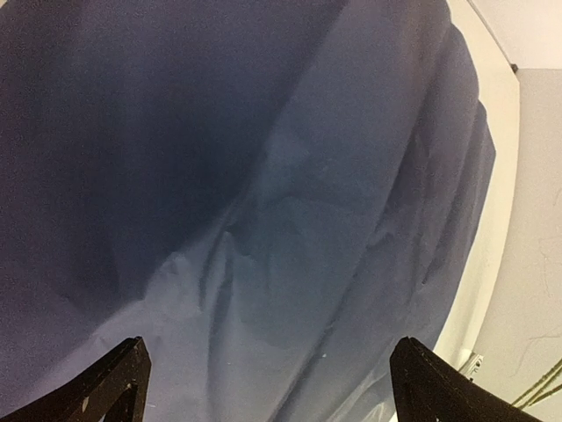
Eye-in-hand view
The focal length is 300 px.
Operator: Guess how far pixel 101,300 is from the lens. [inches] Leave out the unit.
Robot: 4.7
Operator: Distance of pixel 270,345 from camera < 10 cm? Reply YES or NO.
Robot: NO.
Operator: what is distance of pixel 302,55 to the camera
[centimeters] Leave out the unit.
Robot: 15.5
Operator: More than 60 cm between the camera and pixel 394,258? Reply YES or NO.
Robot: NO.
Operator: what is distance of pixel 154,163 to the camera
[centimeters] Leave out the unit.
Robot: 12.5
